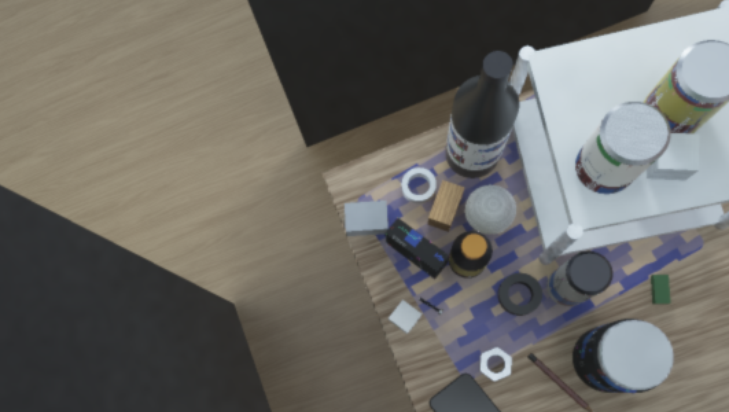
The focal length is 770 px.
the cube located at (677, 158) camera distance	87 cm
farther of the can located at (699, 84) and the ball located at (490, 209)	the ball
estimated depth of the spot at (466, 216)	106 cm
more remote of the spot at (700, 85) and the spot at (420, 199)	the spot at (420, 199)
